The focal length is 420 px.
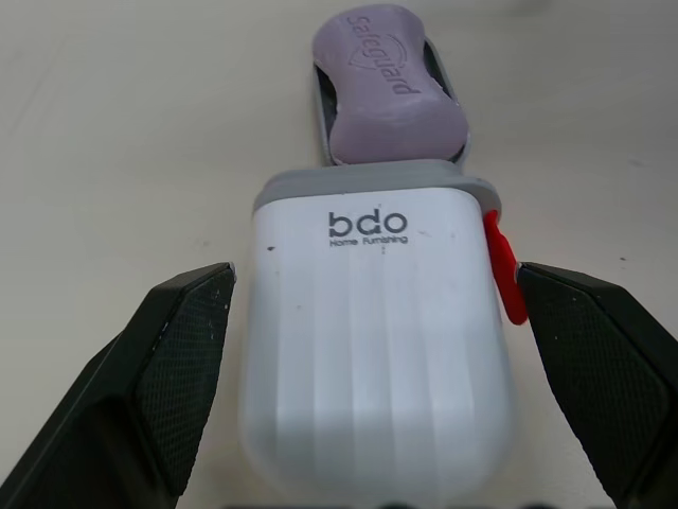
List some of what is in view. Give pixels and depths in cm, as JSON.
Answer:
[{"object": "white soap case", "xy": [377, 338], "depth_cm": 8.7}]

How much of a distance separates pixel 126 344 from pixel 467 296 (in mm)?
66

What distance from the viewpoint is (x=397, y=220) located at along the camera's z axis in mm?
100

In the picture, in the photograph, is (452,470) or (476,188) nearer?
(452,470)

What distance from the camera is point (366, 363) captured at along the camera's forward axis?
84 mm

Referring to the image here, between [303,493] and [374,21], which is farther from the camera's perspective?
[374,21]

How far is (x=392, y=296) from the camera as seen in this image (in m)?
0.091

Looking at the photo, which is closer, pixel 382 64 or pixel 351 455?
pixel 351 455

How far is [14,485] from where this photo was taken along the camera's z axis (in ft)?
0.163

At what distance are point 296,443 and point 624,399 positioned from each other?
57 mm

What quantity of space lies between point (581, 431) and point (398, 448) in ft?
0.122

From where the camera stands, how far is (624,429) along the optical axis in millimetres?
67

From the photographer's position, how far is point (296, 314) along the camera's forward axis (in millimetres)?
90

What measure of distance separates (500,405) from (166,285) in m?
0.069

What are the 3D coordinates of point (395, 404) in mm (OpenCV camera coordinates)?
(11, 29, 79)

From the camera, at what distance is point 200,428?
0.263 feet

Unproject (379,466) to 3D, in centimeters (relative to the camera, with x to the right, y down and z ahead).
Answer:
(0.7, 3.9, 7.6)

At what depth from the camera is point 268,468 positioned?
0.261 ft
